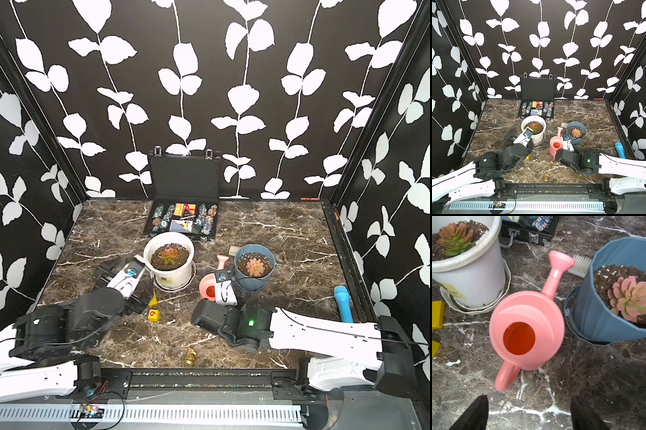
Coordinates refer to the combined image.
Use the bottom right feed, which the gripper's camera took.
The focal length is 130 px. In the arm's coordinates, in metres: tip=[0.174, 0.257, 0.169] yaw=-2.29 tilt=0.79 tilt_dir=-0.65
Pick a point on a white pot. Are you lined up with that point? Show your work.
White pot: pixel (474, 284)
Going straight down, the gripper lands at: (534, 384)
Gap right in the picture ≈ -0.098 m
Gap up in the picture ≈ 0.153 m
Picture right, in the arm's axes = (cos(yaw), sin(yaw)) = (cos(-2.29), sin(-2.29)) = (-0.659, -0.752)
Picture up, in the arm's axes = (-sin(yaw), cos(yaw)) = (0.752, -0.659)
Move = gap right × picture right + gap up × picture up = -0.098 × (-0.659, -0.752) + 0.153 × (0.752, -0.659) = (0.180, -0.027) m
New position = tip + move = (0.174, 0.257) + (0.180, -0.027) = (0.354, 0.230) m
Distance to move = √(0.180² + (-0.027)²) = 0.182 m
Lined up (within 0.02 m)? 0.182 ≥ 0.02, so no
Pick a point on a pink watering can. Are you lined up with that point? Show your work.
Pink watering can: pixel (526, 320)
Going straight down, the gripper lands at: (534, 384)
Gap right in the picture ≈ -0.004 m
Gap up in the picture ≈ 0.073 m
Picture right, in the arm's axes = (cos(yaw), sin(yaw)) = (cos(-2.29), sin(-2.29)) = (-0.659, -0.752)
Picture up, in the arm's axes = (-sin(yaw), cos(yaw)) = (0.752, -0.659)
Move = gap right × picture right + gap up × picture up = -0.004 × (-0.659, -0.752) + 0.073 × (0.752, -0.659) = (0.058, -0.045) m
New position = tip + move = (0.174, 0.257) + (0.058, -0.045) = (0.232, 0.212) m
Distance to move = √(0.058² + (-0.045)²) = 0.073 m
Lined up (within 0.02 m)? 0.073 ≥ 0.02, so no
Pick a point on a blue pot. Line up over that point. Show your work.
Blue pot: pixel (594, 316)
Going straight down, the gripper lands at: (534, 384)
Gap right in the picture ≈ 0.090 m
Gap up in the picture ≈ 0.090 m
Picture right, in the arm's axes = (cos(yaw), sin(yaw)) = (cos(-2.29), sin(-2.29)) = (-0.659, -0.752)
Picture up, in the arm's axes = (-sin(yaw), cos(yaw)) = (0.752, -0.659)
Move = gap right × picture right + gap up × picture up = 0.090 × (-0.659, -0.752) + 0.090 × (0.752, -0.659) = (0.008, -0.127) m
New position = tip + move = (0.174, 0.257) + (0.008, -0.127) = (0.182, 0.130) m
Distance to move = √(0.008² + (-0.127)²) = 0.127 m
Lined up already (within 0.02 m)? 0.127 ≥ 0.02, so no
